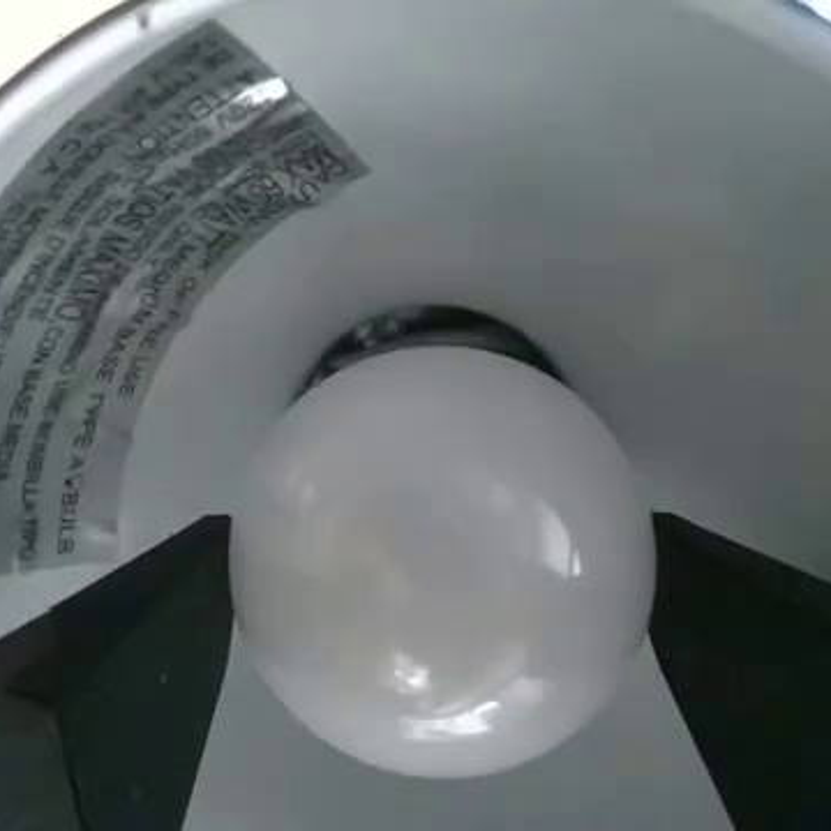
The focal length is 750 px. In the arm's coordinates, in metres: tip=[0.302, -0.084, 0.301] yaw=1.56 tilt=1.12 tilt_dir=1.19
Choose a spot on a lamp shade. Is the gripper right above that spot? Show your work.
Lamp shade: pixel (12, 372)
Spot straight below the gripper: left of the image
Error right in the image ≈ -0.025 m (as if seen from straight overhead; perspective puts the point's pixel right of the landing spot)
Error up in the image ≈ 0.032 m
Image right, in the arm's axes = (cos(yaw), sin(yaw)) = (cos(1.56), sin(1.56)) = (0.011, 1.000)
Image up, in the arm's axes = (-sin(yaw), cos(yaw)) = (-1.000, 0.011)
Move = error right × image right + error up × image up = -0.025 × (0.011, 1.000) + 0.032 × (-1.000, 0.011) = (-0.032, -0.025) m
New position = tip + move = (0.302, -0.084) + (-0.032, -0.025) = (0.270, -0.109) m
Distance to move = √((-0.032)² + (-0.025)²) = 0.041 m
Lined up (within 0.02 m)? 0.041 ≥ 0.02, so no
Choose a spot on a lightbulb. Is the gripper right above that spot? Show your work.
Lightbulb: pixel (439, 566)
Spot straight below the gripper: left of the image
Error right in the image ≈ -0.014 m (as if seen from straight overhead; perspective puts the point's pixel right of the landing spot)
Error up in the image ≈ 0.013 m
Image right, in the arm's axes = (cos(yaw), sin(yaw)) = (cos(1.56), sin(1.56)) = (0.011, 1.000)
Image up, in the arm's axes = (-sin(yaw), cos(yaw)) = (-1.000, 0.011)
Move = error right × image right + error up × image up = -0.014 × (0.011, 1.000) + 0.013 × (-1.000, 0.011) = (-0.013, -0.014) m
New position = tip + move = (0.302, -0.084) + (-0.013, -0.014) = (0.289, -0.098) m
Distance to move = √((-0.013)² + (-0.014)²) = 0.019 m
Lined up (within 0.02 m)? 0.019 < 0.02, so yes
